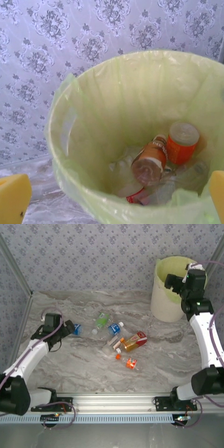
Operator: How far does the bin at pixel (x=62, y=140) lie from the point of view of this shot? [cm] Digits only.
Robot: 24.9
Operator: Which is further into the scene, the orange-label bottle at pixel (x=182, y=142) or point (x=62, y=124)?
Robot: orange-label bottle at pixel (x=182, y=142)
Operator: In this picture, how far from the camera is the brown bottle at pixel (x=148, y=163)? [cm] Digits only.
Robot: 31.7
